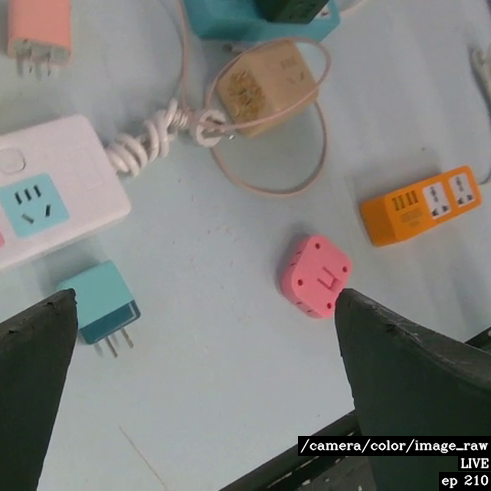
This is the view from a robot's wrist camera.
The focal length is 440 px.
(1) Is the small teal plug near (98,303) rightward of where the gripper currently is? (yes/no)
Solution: no
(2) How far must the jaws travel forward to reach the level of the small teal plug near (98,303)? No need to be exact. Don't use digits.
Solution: seven centimetres
